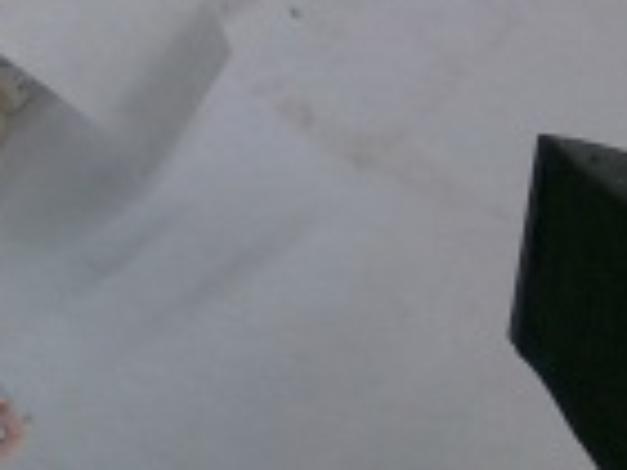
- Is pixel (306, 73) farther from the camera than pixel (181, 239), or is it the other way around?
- I'd go with pixel (306, 73).
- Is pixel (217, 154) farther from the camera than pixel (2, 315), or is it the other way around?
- I'd go with pixel (217, 154).
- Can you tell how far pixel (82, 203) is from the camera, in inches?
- It's about 7.4 inches away.
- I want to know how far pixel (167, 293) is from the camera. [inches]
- The depth is 7.2 inches.
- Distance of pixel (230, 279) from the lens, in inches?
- Roughly 7.3 inches.
